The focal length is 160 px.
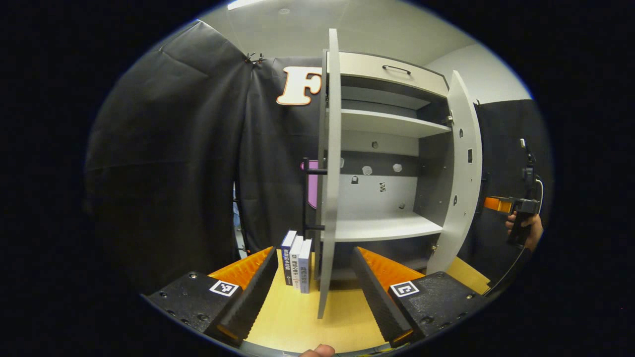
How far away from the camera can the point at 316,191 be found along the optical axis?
78.1 cm

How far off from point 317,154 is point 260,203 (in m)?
0.404

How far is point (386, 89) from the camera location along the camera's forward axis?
0.470m

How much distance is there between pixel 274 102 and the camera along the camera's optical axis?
2.353 ft

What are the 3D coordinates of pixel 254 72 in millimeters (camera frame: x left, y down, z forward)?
(371, -737, 679)

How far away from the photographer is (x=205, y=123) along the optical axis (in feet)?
1.392

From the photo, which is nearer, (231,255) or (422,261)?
(422,261)

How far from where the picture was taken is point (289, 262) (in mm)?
526

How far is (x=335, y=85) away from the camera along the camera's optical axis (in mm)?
173

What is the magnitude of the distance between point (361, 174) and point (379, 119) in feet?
0.989

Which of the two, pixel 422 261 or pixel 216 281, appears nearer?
pixel 216 281

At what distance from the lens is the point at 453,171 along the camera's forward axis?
41.8 cm

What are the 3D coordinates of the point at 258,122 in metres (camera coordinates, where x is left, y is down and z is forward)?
(0.296, -0.339, 0.719)

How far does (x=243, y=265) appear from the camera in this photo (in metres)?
0.100

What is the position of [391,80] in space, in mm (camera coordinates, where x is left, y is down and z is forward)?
(-245, -378, 380)

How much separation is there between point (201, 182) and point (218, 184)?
0.122 m

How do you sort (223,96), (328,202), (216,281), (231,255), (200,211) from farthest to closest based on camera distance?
(231,255)
(223,96)
(200,211)
(328,202)
(216,281)

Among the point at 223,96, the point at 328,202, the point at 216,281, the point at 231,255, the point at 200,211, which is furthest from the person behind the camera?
the point at 231,255

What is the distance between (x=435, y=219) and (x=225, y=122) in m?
1.001

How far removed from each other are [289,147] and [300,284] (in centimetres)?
71.0

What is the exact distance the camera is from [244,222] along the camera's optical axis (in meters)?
0.753

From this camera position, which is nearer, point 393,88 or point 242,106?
point 393,88

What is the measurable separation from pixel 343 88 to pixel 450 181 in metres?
0.574
